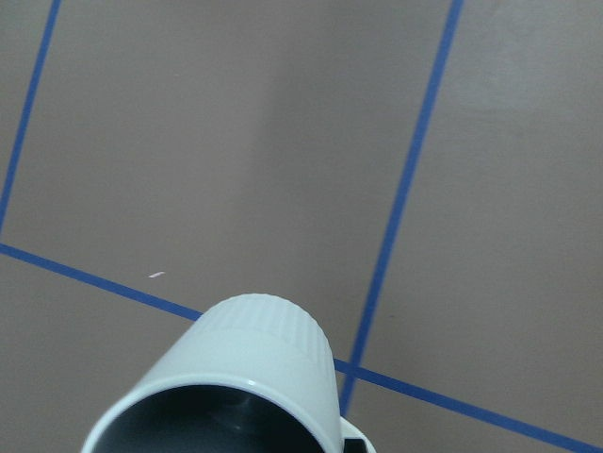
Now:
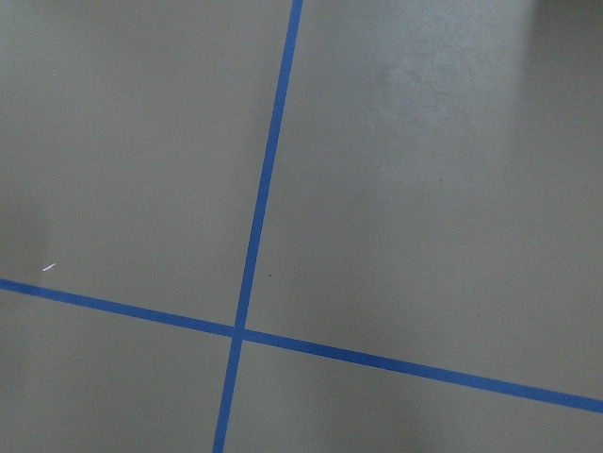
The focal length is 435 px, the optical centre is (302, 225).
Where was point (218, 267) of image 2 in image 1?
[336, 300]
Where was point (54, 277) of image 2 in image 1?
[161, 286]
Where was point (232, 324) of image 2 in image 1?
[347, 360]
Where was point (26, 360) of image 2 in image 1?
[126, 365]
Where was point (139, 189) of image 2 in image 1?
[261, 208]
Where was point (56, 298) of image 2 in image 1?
[162, 308]
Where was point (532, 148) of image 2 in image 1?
out of view
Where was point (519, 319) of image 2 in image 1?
out of view
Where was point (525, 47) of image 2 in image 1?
out of view
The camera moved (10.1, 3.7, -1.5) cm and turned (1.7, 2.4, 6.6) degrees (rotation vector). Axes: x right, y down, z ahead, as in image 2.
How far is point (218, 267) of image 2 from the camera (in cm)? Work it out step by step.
Same point in image 1: (336, 300)
Lens distortion: small
Without the rotation = (336, 300) rotated by (-1.7, -2.4, -6.6) degrees = (327, 310)
Parallax in x = 327 − 218 = 109 px
Pixels from centre = 327 − 302 = 25 px
Depth = (focal length × move right − pixels from centre × move ahead) ÷ parallax = (435 × 10.1 − 25 × (-1.5)) ÷ 109 = (4393.5 − (-37.5)) ÷ 109 = 4431 ÷ 109 = 40.7 cm
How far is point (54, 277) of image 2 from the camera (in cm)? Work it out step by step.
Same point in image 1: (161, 286)
Lens distortion: small
Without the rotation = (161, 286) rotated by (-1.7, -2.4, -6.6) degrees = (149, 317)
Parallax in x = 149 − 54 = 95 px
Pixels from centre = 149 − 302 = -153 px
Depth = (focal length × move right − pixels from centre × move ahead) ÷ parallax = (435 × 10.1 − (-153) × (-1.5)) ÷ 95 = (4393.5 − 229.5) ÷ 95 = 4164 ÷ 95 = 43.8 cm
